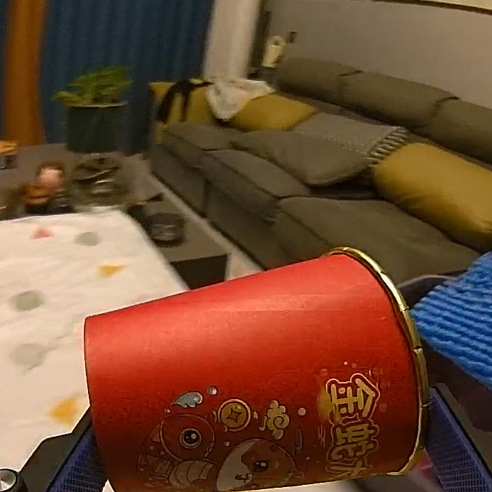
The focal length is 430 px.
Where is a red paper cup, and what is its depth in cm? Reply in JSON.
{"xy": [258, 383], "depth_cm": 9.5}
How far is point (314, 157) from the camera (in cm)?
180.7
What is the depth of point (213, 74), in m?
2.977
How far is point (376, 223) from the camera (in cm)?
146.9
